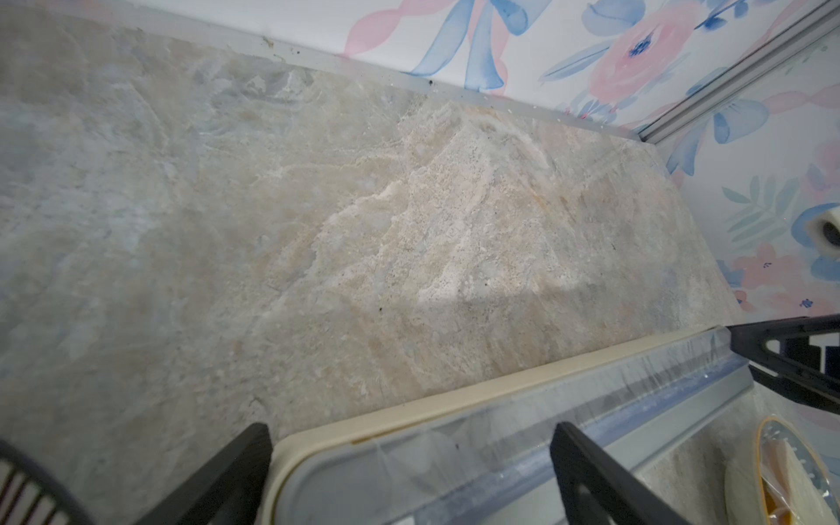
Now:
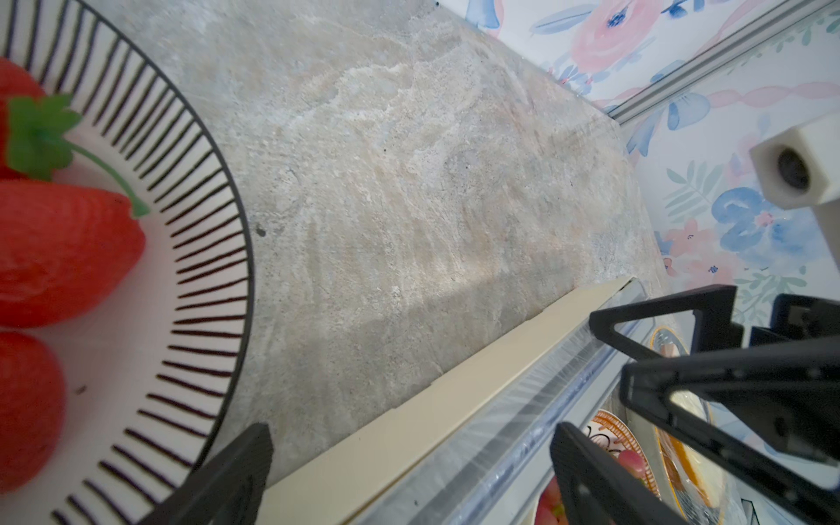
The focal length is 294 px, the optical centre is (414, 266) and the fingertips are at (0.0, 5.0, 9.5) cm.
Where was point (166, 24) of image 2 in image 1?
[83, 261]
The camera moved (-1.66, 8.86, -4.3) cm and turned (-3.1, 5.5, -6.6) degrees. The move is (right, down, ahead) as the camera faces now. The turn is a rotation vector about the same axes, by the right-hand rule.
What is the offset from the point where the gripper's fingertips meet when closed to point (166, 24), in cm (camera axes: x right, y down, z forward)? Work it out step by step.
Match in image 1: (83, 261)
Lens distortion: small, but non-square pixels can throw off triangulation
Estimated depth ≈ 14.5 cm
Right of the camera ≈ -12.2 cm
Down from the camera ≈ -11.2 cm
From the fingertips = (right, down, depth) − fingertips = (-12.2, -11.2, 14.5) − (0.0, 5.0, 9.5) = (-12.2, -16.2, 5.0) cm
Between the fingers? no
